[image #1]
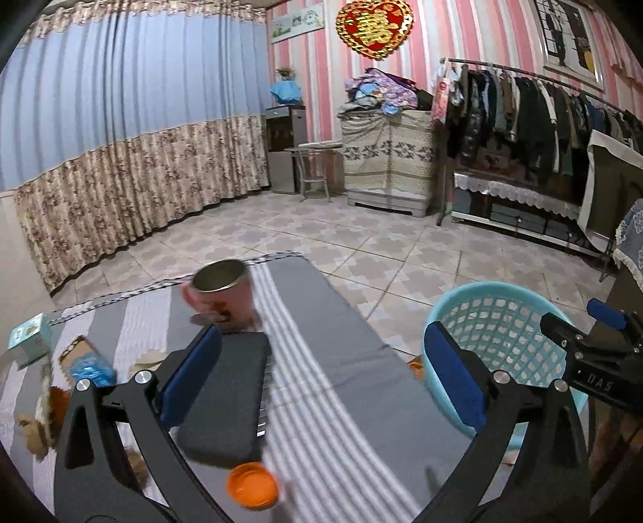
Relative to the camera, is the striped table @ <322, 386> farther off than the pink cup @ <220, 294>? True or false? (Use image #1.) false
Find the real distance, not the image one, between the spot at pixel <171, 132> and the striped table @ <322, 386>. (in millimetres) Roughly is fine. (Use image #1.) 2517
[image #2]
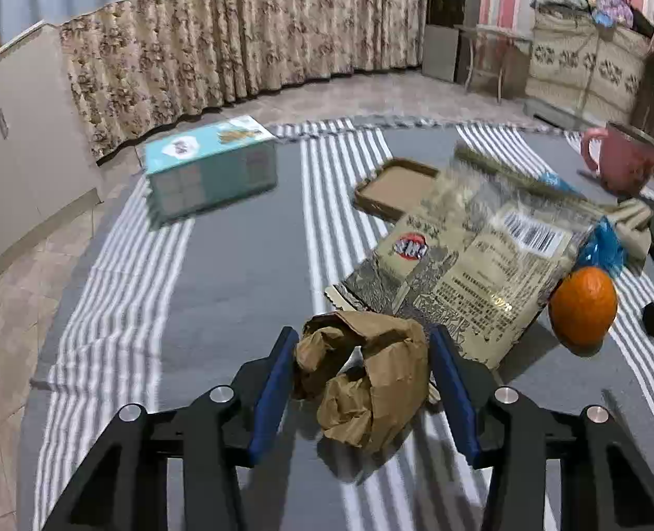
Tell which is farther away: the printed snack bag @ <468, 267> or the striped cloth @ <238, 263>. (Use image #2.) striped cloth
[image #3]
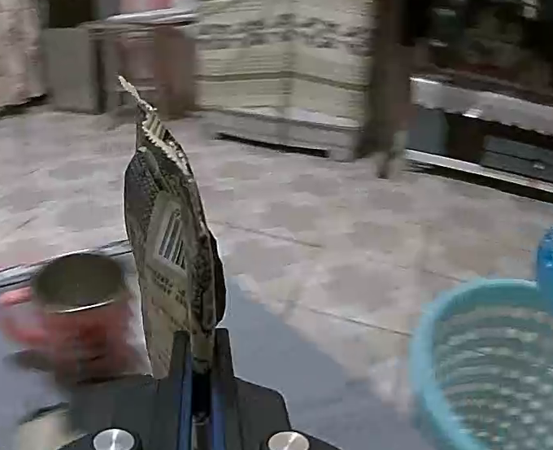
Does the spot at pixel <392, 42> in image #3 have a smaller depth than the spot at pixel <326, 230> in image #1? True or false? false
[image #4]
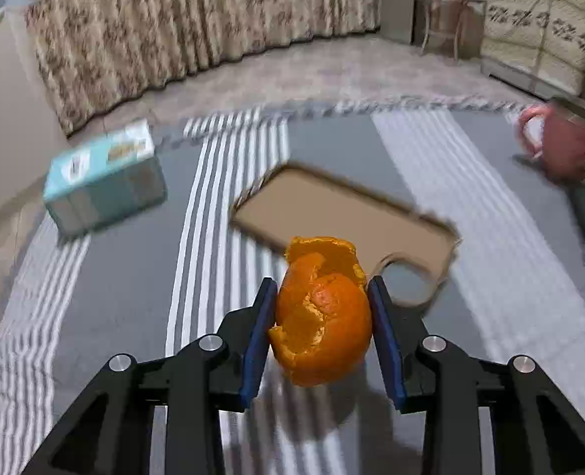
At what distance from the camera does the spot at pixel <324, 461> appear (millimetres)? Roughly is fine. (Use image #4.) 113
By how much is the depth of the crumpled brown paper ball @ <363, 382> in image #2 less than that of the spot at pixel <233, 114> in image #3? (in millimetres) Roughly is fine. 2101
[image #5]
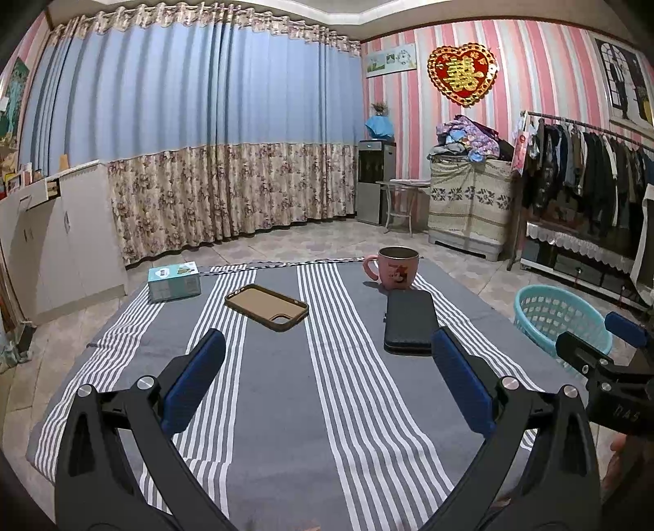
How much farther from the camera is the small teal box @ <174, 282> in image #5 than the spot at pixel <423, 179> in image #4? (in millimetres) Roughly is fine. 187
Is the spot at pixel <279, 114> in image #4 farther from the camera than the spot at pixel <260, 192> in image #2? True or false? true
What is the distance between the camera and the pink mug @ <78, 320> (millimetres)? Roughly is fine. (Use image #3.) 299
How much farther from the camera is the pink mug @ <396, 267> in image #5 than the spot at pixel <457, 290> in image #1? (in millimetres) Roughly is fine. 145
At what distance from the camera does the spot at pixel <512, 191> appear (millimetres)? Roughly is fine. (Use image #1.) 1418
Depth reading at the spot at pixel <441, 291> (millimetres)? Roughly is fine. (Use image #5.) 461
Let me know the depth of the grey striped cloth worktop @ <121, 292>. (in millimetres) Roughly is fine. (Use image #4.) 185
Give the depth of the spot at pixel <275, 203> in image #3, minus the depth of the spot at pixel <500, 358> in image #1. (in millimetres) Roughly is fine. 1427
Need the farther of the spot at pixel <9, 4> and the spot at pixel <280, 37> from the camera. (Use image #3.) spot at pixel <9, 4>
